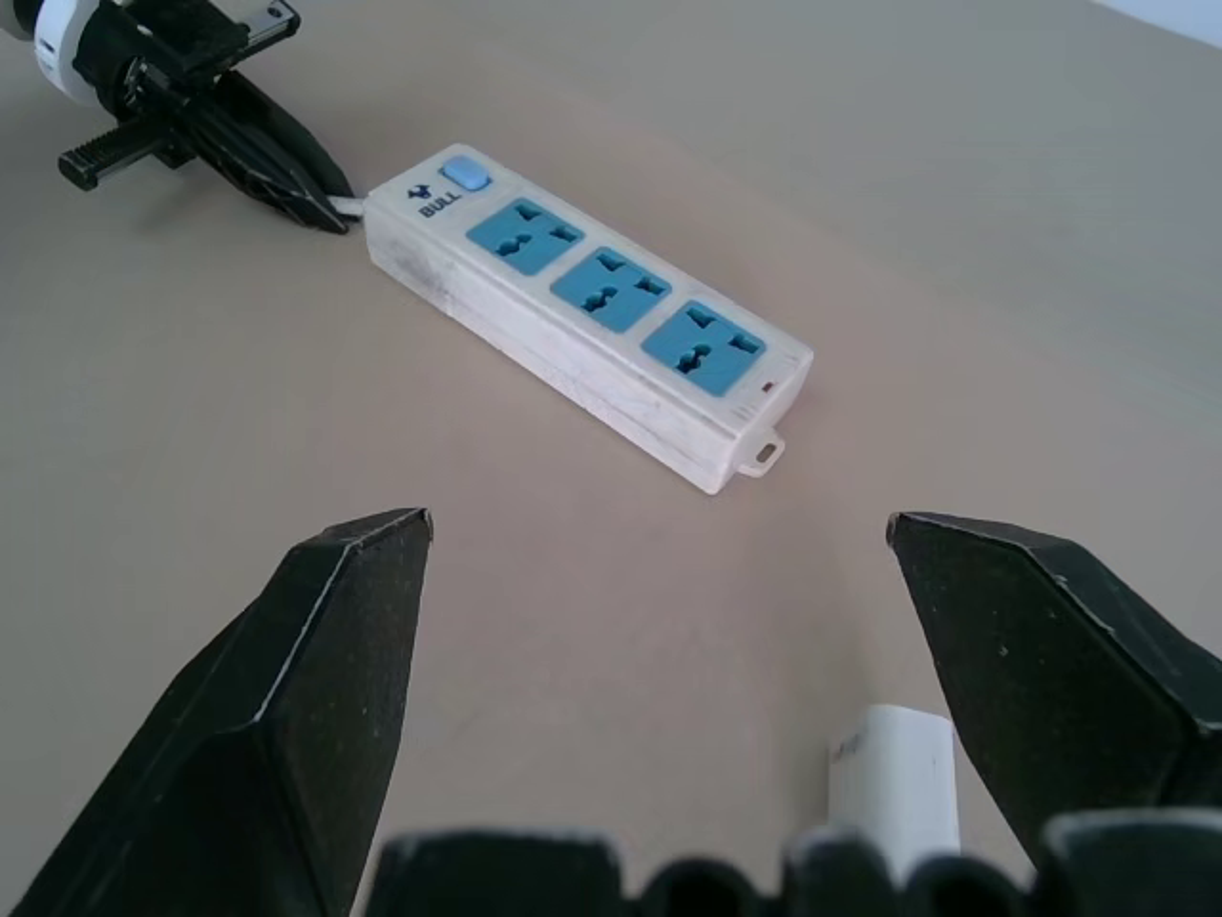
the power strip at (669, 362) grasp width: 6.3 centimetres
measured distance the power strip at (669, 362) to the blue button at (461, 170): 11.7 centimetres
the power strip at (669, 362) measured length: 17.5 centimetres
